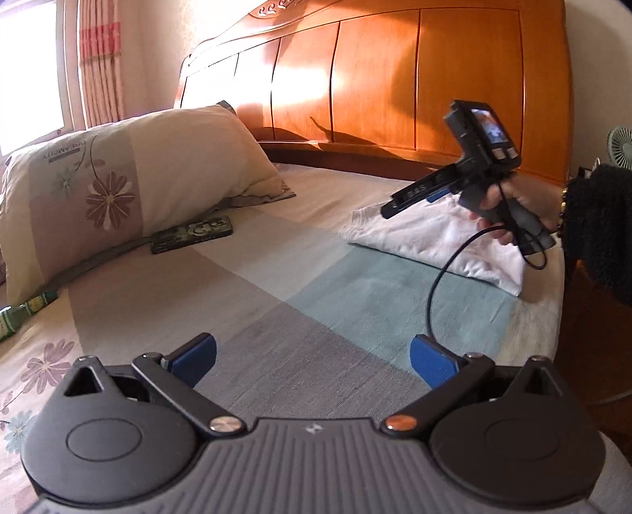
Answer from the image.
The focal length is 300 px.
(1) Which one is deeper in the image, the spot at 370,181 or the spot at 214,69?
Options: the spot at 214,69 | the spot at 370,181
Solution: the spot at 214,69
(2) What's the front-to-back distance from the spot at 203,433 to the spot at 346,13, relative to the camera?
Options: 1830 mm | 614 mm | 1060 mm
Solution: 614 mm
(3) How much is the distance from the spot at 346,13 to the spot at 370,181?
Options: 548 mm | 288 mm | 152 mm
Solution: 548 mm
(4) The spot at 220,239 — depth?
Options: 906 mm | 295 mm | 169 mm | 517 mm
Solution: 517 mm
